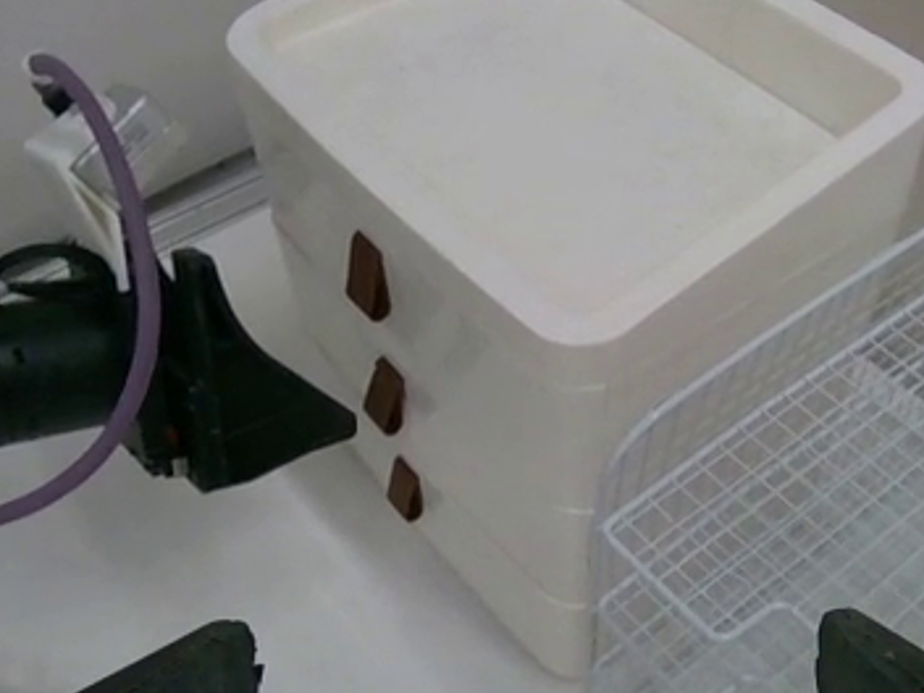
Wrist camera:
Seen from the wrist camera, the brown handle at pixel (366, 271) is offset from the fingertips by 8.2 cm to the left.
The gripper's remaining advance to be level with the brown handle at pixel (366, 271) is 28.3 cm.
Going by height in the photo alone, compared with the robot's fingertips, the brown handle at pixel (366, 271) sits higher.
